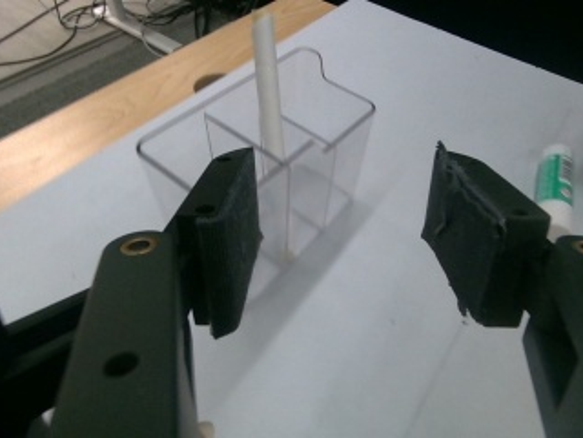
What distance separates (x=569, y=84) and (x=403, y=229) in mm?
304

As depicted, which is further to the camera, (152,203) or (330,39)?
(330,39)

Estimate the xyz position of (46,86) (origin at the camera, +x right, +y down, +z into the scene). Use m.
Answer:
(-0.841, -0.455, 1.409)

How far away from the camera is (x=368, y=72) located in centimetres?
41.6

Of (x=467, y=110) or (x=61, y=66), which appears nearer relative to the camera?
(x=467, y=110)

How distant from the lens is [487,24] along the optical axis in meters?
0.93

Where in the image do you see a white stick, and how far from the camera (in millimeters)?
[272,101], 210 millimeters

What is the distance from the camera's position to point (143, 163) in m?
0.19

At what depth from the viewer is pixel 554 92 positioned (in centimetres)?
40.7

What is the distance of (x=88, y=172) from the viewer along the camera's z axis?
316 millimetres

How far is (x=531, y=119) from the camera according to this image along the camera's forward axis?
376 millimetres

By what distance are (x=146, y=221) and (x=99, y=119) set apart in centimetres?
15.7

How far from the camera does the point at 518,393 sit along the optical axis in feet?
0.71

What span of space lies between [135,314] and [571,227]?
302 mm

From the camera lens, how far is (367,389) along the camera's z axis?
218 millimetres

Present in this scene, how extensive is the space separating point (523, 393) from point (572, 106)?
0.32 m

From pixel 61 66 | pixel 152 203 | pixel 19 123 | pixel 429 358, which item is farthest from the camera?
pixel 61 66

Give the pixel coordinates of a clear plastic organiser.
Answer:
(296, 154)

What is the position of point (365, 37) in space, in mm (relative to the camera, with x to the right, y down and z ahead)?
(88, -214, 460)
